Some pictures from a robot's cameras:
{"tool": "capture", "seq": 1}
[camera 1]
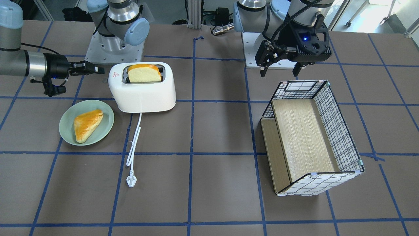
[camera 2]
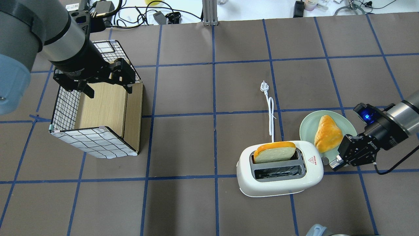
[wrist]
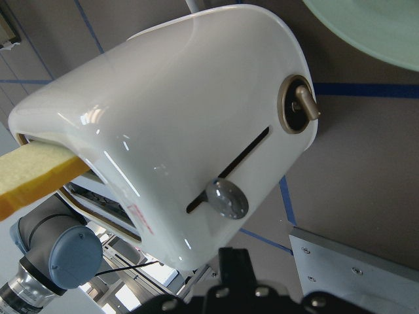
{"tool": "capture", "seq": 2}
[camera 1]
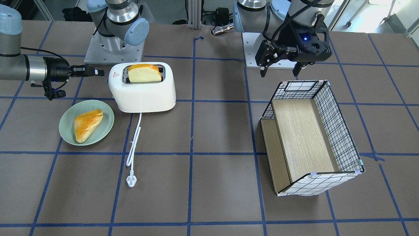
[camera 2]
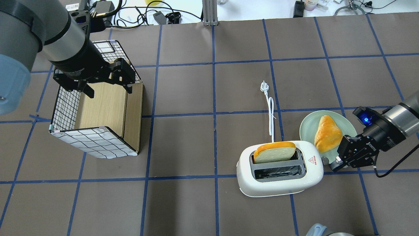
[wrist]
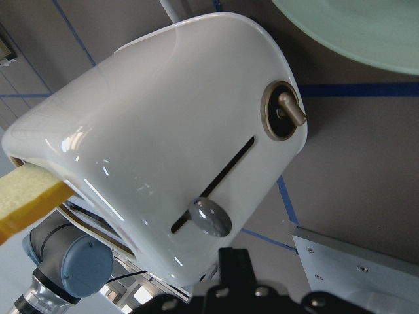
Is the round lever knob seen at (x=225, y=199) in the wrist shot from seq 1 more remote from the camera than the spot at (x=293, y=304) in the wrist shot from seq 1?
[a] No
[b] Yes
[b]
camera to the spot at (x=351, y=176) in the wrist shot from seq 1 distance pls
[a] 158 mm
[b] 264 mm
[b]
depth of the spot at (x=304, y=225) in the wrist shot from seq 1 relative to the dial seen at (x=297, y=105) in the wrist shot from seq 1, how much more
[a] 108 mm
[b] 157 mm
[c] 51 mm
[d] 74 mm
[b]
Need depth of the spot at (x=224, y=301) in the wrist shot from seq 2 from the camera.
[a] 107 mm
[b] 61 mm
[a]
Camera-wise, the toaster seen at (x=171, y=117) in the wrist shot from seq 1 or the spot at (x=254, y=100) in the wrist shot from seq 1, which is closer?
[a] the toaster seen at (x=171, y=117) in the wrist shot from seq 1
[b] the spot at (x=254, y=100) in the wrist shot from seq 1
[a]
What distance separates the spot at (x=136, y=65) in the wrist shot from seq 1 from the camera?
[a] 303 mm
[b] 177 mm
[b]
